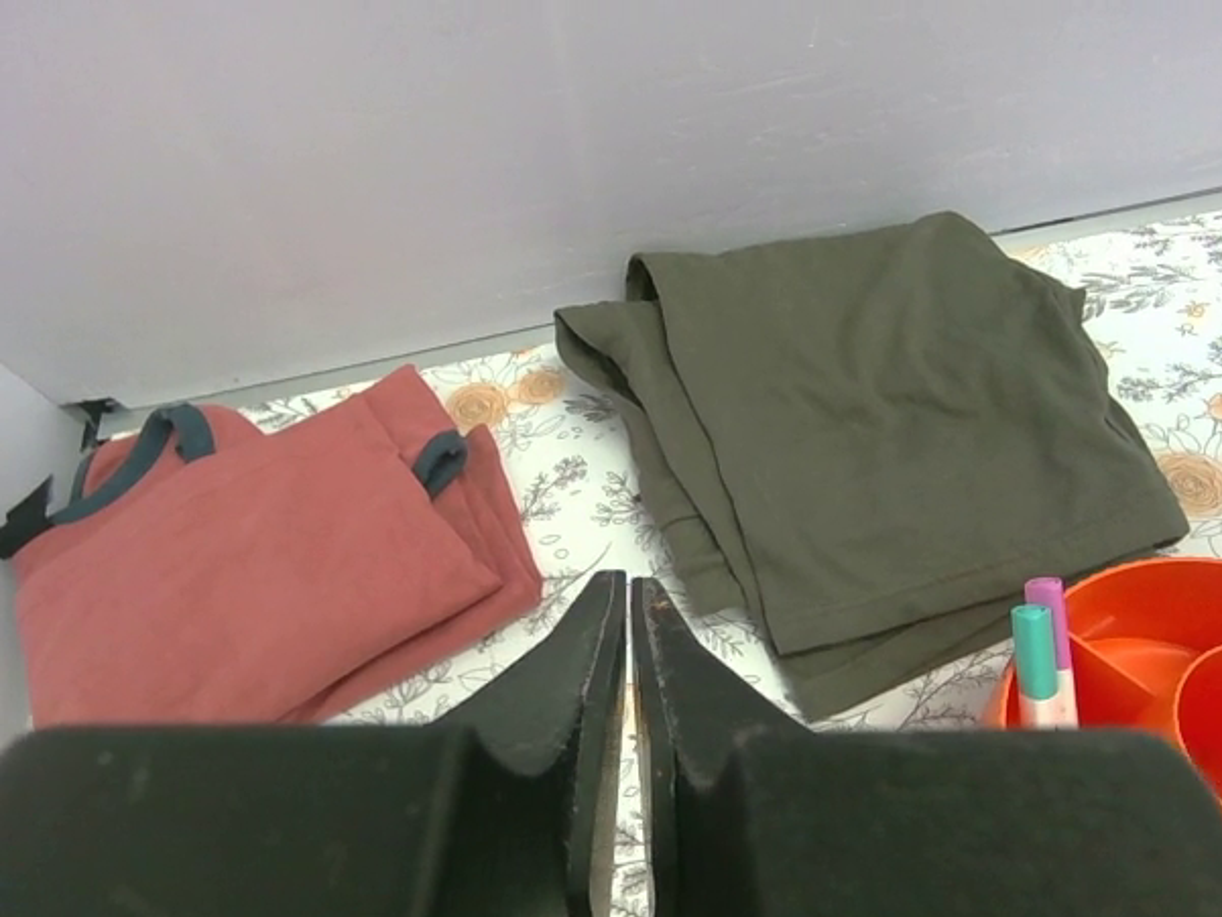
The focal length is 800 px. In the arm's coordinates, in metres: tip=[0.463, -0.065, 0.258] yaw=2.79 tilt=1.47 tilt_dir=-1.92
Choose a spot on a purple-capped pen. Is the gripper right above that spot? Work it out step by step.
Purple-capped pen: at (1046, 590)
Spot straight below the gripper: (682, 819)
Gap right in the image: about 0.130 m
Gap up in the image: about 0.055 m
Image right, in the arm's axes = (cos(yaw), sin(yaw)) = (cos(2.79), sin(2.79)) = (-0.939, 0.344)
Image up, in the arm's axes = (-sin(yaw), cos(yaw)) = (-0.344, -0.939)
Move = gap right * image right + gap up * image up = 0.130 * (-0.939, 0.344) + 0.055 * (-0.344, -0.939) = (-0.141, -0.007) m
New position = tip + move = (0.463, -0.065) + (-0.141, -0.007) = (0.322, -0.072) m
Length of the move = sqrt((-0.141)^2 + (-0.007)^2) = 0.141 m
Lined up (within 0.02 m)? 0.141 >= 0.02, so no
